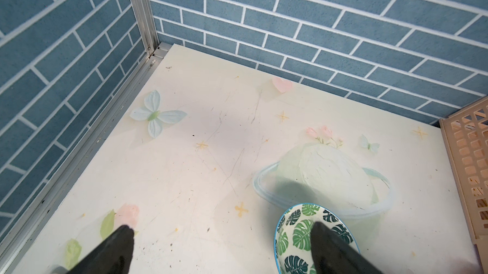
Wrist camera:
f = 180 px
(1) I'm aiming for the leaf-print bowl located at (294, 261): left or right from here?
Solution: right
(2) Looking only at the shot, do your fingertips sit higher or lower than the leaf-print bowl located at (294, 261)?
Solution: higher
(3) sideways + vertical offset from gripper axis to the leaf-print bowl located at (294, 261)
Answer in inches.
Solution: right: 4.4 / down: 8.5
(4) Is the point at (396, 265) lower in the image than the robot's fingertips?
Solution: yes
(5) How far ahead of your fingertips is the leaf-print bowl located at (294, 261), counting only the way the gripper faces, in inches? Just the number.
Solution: 3.7
